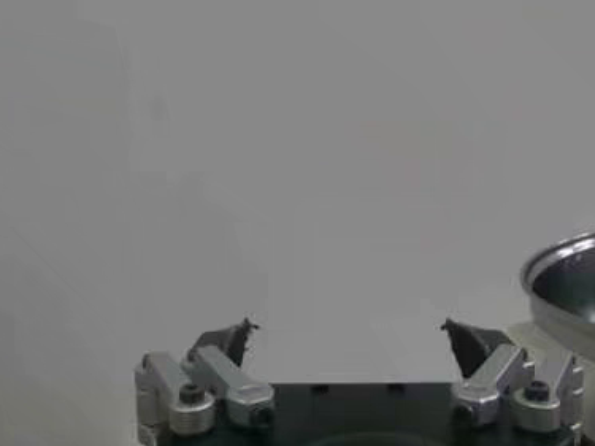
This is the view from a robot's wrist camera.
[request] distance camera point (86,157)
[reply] approximately 24.2 inches
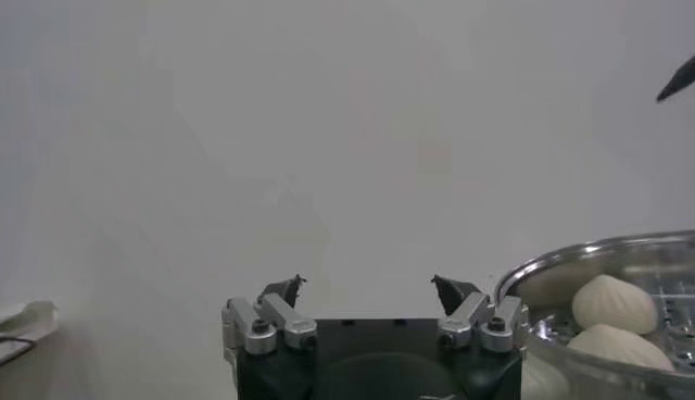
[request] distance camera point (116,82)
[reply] approximately 23.1 inches
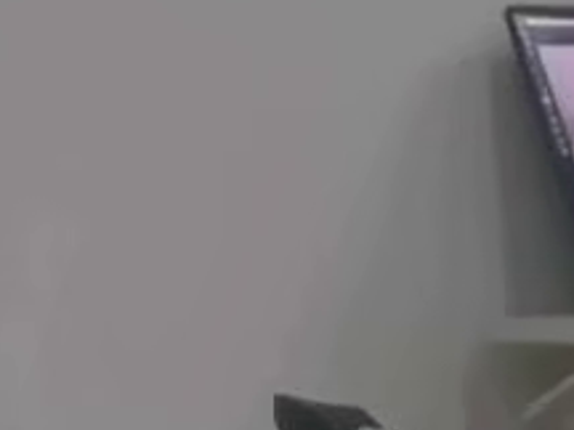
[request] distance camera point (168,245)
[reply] approximately 25.8 inches
